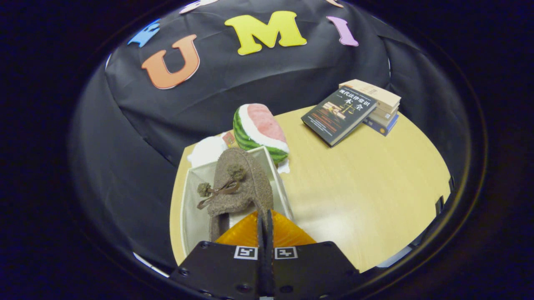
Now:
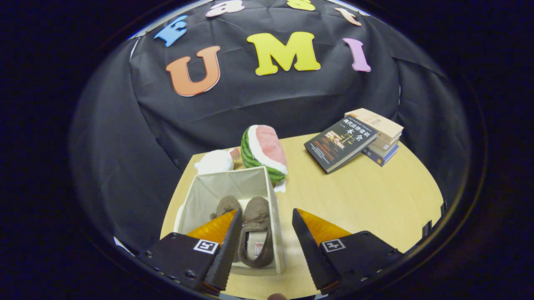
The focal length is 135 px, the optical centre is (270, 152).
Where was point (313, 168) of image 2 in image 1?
[315, 142]
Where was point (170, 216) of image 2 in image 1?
[174, 217]
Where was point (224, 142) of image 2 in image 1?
[214, 128]
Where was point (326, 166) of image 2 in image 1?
[329, 139]
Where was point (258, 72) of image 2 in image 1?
[240, 52]
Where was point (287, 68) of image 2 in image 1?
[271, 45]
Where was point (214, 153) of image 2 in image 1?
[205, 141]
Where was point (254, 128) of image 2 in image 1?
[245, 107]
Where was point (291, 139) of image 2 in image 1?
[286, 115]
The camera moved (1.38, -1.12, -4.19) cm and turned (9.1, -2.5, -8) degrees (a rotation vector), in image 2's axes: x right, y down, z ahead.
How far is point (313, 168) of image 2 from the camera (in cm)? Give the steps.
Same point in image 1: (315, 142)
Lens distortion: small
Without the rotation = (315, 142) rotated by (-9.1, 2.5, 8) degrees = (321, 170)
Disparity in x = 321 - 313 = 8 px, too small to triangulate
Depth ~ 49.1 cm
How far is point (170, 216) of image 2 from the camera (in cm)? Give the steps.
Same point in image 1: (174, 217)
Lens distortion: too large to triangulate
Depth ~ 35.0 cm
